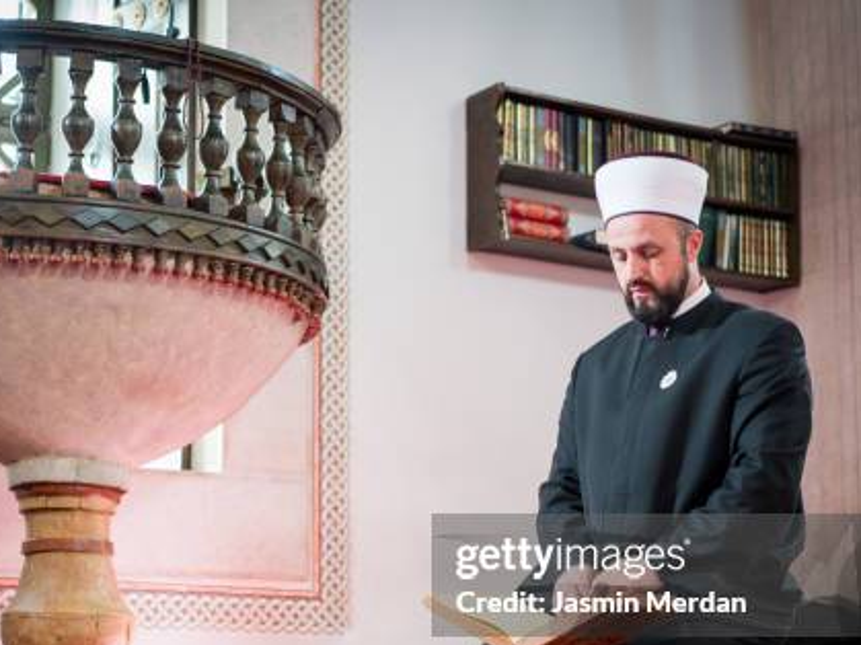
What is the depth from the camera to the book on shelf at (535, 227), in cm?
528.1
